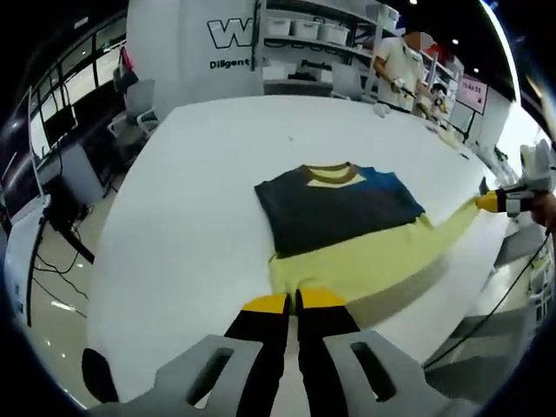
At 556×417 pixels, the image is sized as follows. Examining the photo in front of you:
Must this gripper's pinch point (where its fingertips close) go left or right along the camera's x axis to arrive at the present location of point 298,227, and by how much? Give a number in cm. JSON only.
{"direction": "right", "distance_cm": 2.7}

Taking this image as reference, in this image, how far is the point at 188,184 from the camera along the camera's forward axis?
34.9cm

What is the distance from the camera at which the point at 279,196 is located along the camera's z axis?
1.055ft

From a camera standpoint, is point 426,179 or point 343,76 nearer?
point 426,179

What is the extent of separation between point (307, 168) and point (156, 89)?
2395 millimetres

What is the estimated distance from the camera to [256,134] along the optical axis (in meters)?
0.519

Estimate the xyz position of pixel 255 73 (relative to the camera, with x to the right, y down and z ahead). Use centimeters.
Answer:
(-16.1, -82.2, 89.2)

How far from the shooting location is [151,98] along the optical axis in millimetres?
1267

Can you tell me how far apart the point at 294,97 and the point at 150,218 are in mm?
939

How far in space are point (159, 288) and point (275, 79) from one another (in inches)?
83.60

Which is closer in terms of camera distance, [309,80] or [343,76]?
[343,76]

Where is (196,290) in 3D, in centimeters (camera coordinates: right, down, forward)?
(-11.4, 10.9, 21.0)

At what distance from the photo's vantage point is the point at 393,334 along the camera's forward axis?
173 millimetres

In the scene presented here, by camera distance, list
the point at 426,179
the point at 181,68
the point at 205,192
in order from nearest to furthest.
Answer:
1. the point at 205,192
2. the point at 426,179
3. the point at 181,68

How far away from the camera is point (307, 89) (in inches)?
84.84

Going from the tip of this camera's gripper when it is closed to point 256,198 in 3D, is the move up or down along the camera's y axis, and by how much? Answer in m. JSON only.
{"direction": "up", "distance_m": 0.069}

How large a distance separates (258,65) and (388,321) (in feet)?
7.180

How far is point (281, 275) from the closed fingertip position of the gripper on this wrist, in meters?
0.116

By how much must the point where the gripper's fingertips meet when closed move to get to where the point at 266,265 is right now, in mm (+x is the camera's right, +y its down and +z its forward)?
(-20, 28, 122)

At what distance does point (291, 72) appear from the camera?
1854 millimetres

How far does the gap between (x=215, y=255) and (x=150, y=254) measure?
0.377ft

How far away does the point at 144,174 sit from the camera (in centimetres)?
37.2

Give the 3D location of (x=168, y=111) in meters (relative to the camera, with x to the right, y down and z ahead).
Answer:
(-1.484, -1.260, 1.810)

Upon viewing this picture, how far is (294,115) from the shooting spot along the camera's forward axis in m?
0.655

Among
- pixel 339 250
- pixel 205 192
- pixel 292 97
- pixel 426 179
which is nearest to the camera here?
pixel 339 250

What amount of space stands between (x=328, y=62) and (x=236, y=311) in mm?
3162

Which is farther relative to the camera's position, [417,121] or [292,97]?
[417,121]
